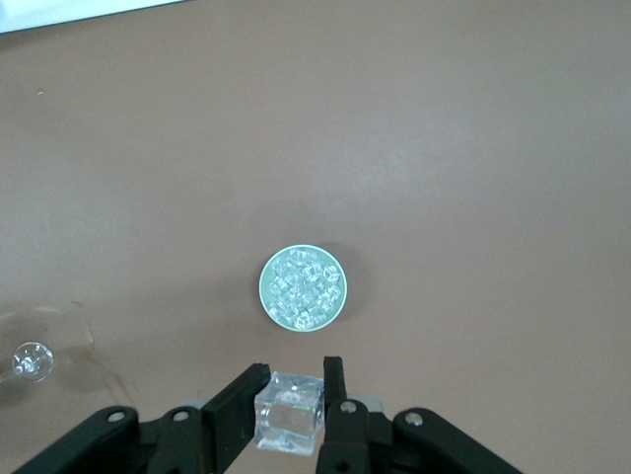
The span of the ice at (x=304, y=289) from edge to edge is 0.11 m.
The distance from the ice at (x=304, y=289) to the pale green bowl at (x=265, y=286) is 0.06 m.
